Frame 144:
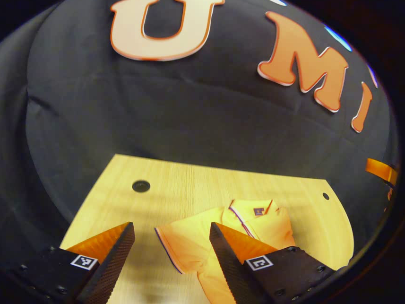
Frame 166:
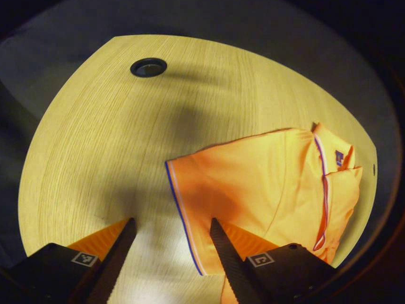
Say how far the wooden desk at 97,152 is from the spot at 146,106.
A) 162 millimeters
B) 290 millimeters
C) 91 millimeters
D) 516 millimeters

C)

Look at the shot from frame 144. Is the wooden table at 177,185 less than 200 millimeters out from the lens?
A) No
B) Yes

A)

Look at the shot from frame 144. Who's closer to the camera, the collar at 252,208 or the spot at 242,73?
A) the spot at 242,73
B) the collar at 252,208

A)

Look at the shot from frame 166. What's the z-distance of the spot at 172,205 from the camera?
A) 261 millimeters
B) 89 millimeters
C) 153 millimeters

C)

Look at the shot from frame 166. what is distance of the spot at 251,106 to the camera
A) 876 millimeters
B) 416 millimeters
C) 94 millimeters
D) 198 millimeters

D)

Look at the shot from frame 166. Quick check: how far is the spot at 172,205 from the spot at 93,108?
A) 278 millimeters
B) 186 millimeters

B)

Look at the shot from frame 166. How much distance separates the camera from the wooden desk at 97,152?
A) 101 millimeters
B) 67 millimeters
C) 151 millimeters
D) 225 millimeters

C)

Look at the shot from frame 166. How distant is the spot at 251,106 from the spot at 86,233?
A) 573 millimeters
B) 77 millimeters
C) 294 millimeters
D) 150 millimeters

C)

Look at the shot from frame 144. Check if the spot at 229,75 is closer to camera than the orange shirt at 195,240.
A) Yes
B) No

B)

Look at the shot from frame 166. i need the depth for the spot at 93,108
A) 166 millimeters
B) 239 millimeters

A)

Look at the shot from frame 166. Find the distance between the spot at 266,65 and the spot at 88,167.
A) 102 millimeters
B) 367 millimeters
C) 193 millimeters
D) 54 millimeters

B)

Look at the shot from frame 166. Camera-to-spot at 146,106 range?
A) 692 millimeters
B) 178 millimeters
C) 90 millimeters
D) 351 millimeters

B)

